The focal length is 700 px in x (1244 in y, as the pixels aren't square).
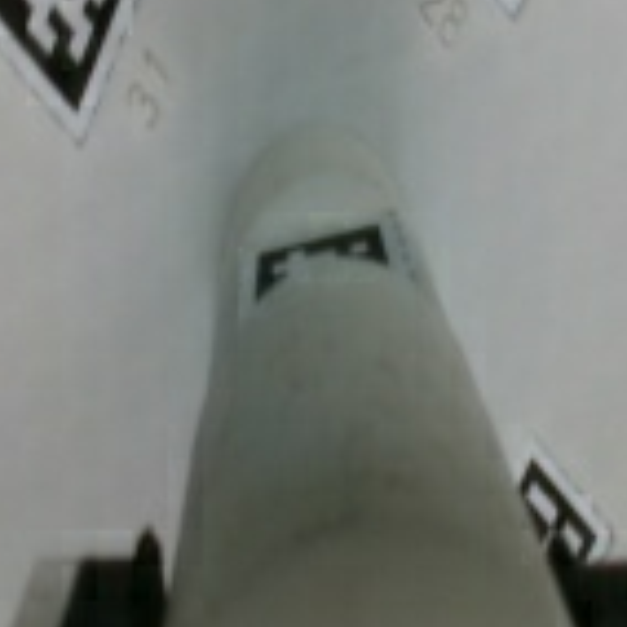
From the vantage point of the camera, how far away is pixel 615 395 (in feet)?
0.515

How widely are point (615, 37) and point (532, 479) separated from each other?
57 mm

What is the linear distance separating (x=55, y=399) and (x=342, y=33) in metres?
0.074

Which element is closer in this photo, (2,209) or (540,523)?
(2,209)

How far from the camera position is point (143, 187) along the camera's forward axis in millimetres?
142

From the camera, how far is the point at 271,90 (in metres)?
0.140

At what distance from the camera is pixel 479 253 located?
0.149 m

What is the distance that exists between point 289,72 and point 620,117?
0.229ft

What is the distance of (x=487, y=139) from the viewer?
14.5 cm

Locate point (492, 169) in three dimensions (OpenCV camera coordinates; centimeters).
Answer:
(3.8, -1.7, 14.6)

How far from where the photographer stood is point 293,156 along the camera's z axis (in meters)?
0.139

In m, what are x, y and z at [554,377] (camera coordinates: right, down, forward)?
(0.053, 0.008, 0.155)

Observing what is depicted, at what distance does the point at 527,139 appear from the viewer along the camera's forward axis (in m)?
0.145

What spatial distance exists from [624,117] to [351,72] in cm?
5.8

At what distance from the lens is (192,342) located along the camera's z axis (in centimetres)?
14.8

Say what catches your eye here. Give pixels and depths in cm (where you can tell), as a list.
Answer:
- leg (337, 461)
- disc (258, 19): 13.7 cm
